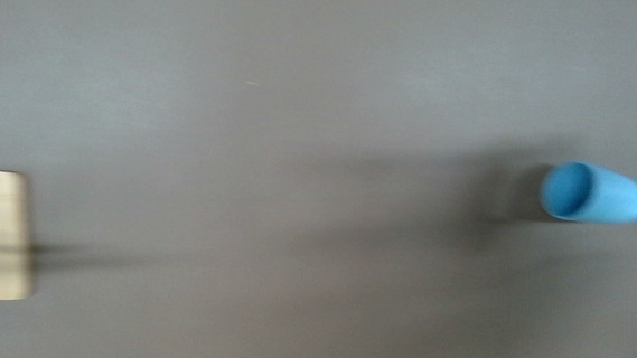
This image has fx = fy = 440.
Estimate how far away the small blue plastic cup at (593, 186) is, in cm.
57.4
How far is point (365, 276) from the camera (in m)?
0.591
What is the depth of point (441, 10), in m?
0.532
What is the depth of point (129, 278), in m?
0.555
